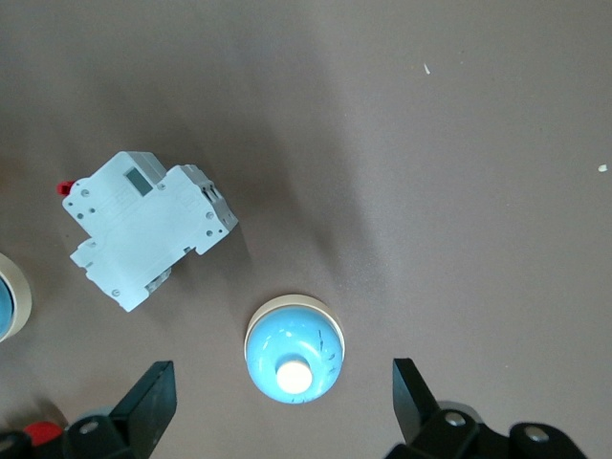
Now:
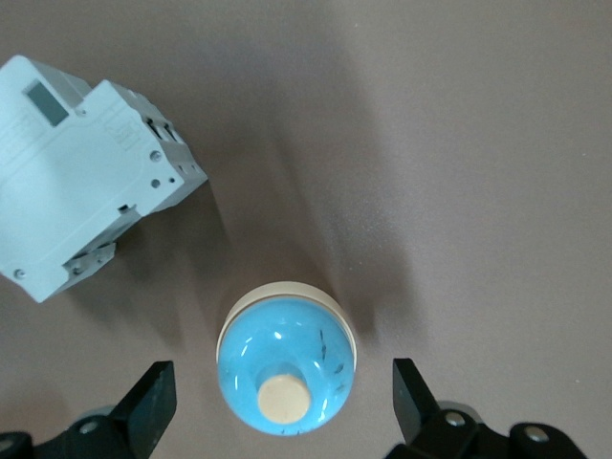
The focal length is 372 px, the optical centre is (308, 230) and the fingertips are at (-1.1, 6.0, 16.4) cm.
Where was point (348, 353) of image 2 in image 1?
[338, 345]
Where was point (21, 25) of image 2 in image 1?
[109, 116]
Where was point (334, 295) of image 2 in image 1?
[327, 302]
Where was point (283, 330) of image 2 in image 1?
[293, 330]
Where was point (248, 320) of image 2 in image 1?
[267, 323]
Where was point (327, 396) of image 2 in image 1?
[323, 375]
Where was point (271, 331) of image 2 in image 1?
[284, 331]
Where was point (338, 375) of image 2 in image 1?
[331, 361]
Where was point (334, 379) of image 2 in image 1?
[328, 363]
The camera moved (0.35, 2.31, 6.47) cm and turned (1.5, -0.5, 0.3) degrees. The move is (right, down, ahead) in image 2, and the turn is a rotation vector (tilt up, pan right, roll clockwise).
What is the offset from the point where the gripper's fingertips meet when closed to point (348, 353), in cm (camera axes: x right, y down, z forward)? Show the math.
Same point in image 1: (338, 345)
Lens distortion: small
Without the rotation = (338, 345) rotated by (-1.5, 0.5, -0.3) degrees = (342, 356)
Shift in x = 342 - 348 = -6 px, too small to triangulate
Depth ≈ 15.3 cm
Right of the camera = (x - centre x) × depth / focal length = (348 - 308) × 15.3 / 372 = 1.6 cm
Down from the camera = (y - centre y) × depth / focal length = (353 - 230) × 15.3 / 372 = 5.1 cm
Offset = (right, down, depth) - fingertips = (1.6, 5.1, 15.3) - (-1.1, 6.0, 16.4) = (2.7, -0.9, -1.1) cm
Would closing now pinch that exact spot? maybe
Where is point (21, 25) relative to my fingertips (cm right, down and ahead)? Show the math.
Same point in image 1: (109, 116)
Lens distortion: small
Without the rotation = (109, 116) rotated by (-1.5, 0.5, -0.3) degrees = (114, 128)
Shift in y = 128 - 25 = 103 px
Pixels from centre = 128 - 230 = -102 px
Depth = (focal length × move down - pixels from centre × move ahead) / shift = (372 × 2.31 - (-102) × 6.47) / 103 = (859.32 - (-659.94)) / 103 = 1519.26 / 103 = 14.8 cm
Right of the camera ≈ -11.5 cm
Down from the camera ≈ -8.3 cm
Offset = (right, down, depth) - fingertips = (-11.5, -8.3, 14.8) - (-1.1, 6.0, 16.4) = (-10.4, -14.3, -1.6) cm
Would closing now pinch that exact spot? no
